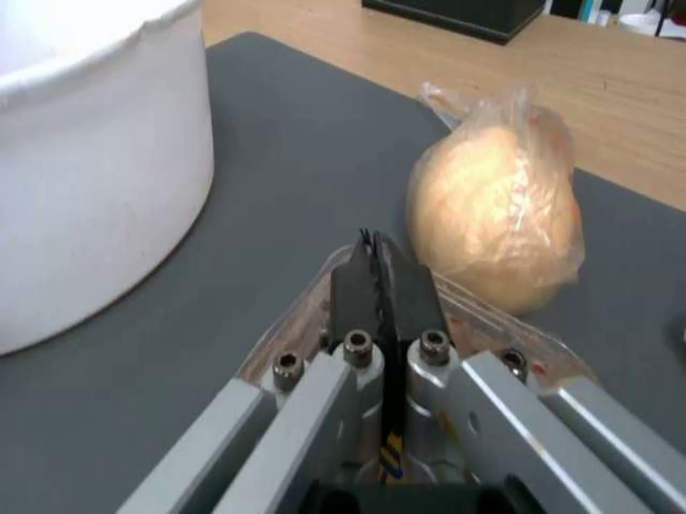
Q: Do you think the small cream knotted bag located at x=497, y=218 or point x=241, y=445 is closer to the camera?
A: Point x=241, y=445.
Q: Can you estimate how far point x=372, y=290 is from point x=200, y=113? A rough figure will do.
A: Approx. 15 centimetres.
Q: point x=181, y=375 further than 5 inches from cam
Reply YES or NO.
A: YES.
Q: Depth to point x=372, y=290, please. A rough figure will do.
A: Approx. 12 centimetres.
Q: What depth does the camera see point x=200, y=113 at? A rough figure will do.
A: Approx. 20 centimetres.
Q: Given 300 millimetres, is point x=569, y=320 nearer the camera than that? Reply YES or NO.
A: YES.
